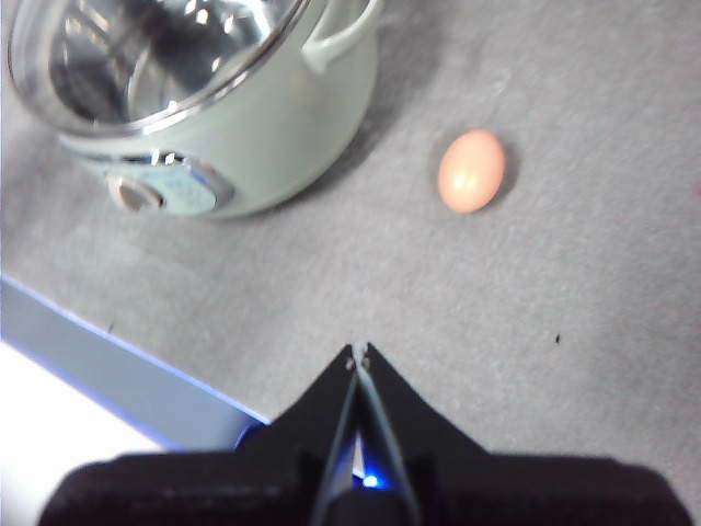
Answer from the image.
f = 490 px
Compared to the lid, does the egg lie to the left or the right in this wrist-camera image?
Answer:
right
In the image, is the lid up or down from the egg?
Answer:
up
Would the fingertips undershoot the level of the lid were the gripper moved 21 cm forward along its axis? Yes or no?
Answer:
yes
